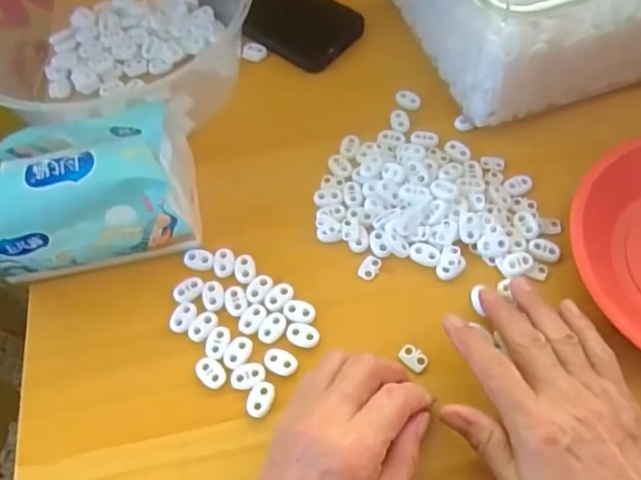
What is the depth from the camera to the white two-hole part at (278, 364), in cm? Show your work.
Edge pixels: (263, 362), (298, 362)
Real size across the line of sight ≈ 2.3 cm
Size in pixels = 298 - 263 = 35 px
Focal length ≈ 550 px
Distance = focal length * real size / size in pixels = 550 * 2.3 / 35 = 36.1 cm
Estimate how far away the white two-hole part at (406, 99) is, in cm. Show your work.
Edge pixels: (395, 100), (421, 100)
Real size across the line of sight ≈ 2.2 cm
Size in pixels = 421 - 395 = 26 px
Distance = focal length * real size / size in pixels = 550 * 2.2 / 26 = 46.5 cm
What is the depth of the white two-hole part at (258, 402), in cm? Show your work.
Edge pixels: (267, 381), (253, 418)
Real size across the line of sight ≈ 2.5 cm
Size in pixels = sqrt((267 - 253)^2 + (418 - 381)^2) = 40 px
Distance = focal length * real size / size in pixels = 550 * 2.5 / 40 = 34.4 cm
